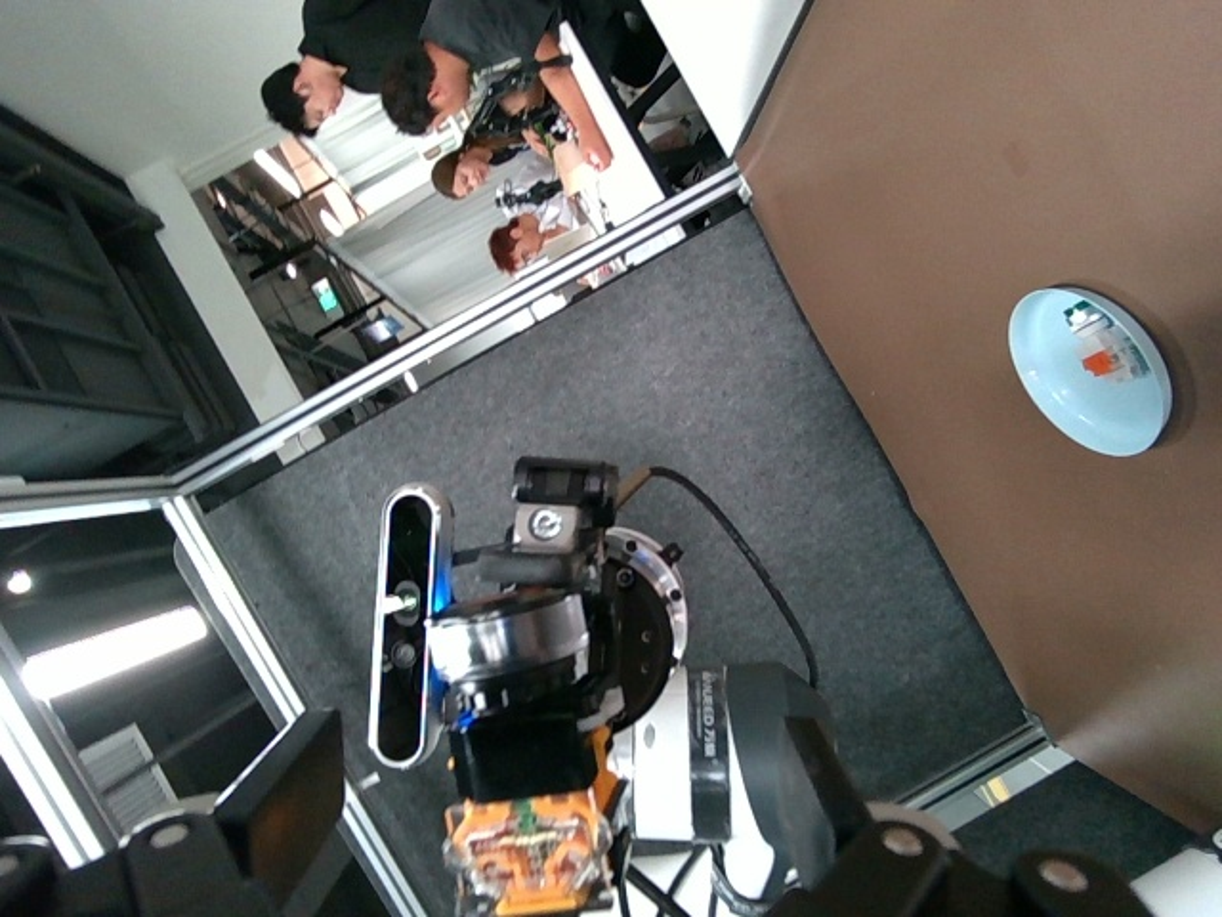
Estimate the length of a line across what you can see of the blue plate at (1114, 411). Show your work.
True size ≈ 17.8 cm
Opposite edges: (1030, 295), (1152, 442)
Size in pixels = √((1152 − 1030)² + (442 − 295)²) = 191 px
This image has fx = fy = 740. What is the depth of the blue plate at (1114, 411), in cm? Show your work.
Depth = focal length × true size ÷ size in pixels = 740 × 17.8 ÷ 191 = 69.0 cm
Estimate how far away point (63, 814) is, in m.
0.785
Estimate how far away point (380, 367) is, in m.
1.324
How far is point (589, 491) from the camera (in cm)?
38.7
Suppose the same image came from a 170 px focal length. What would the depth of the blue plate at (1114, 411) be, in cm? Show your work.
Depth = focal length × true size ÷ size in pixels = 170 × 17.8 ÷ 191 = 15.8 cm
